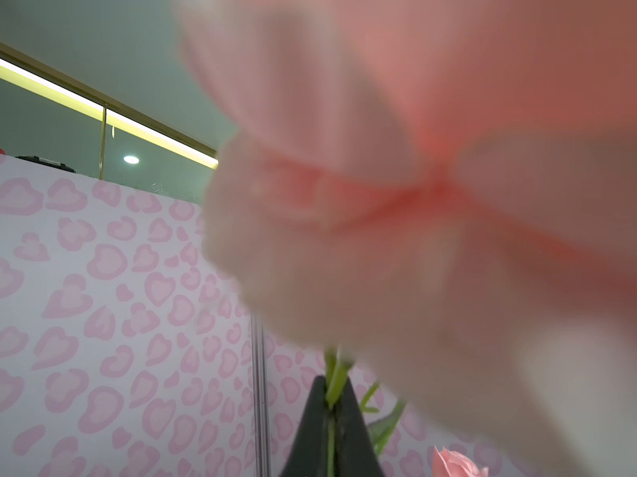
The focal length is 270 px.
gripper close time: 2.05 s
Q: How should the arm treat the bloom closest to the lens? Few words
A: Grip the stem gently, avoid the petals.
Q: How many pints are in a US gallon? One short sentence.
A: There are 8 pints in a US gallon.
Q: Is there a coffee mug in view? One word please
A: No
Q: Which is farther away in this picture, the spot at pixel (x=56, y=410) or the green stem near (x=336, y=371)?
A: The more distant is the spot at pixel (x=56, y=410).
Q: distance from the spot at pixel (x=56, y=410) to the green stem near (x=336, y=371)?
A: Roughly 639 millimeters.
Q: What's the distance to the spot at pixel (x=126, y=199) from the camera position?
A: Looks like 620 millimeters.
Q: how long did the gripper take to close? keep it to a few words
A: 2.05 s
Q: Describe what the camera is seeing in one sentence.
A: A blurry pale pink flower fills the upper right, with its green stem at the dark gripper tips and white panels printed with pink hearts behind it.
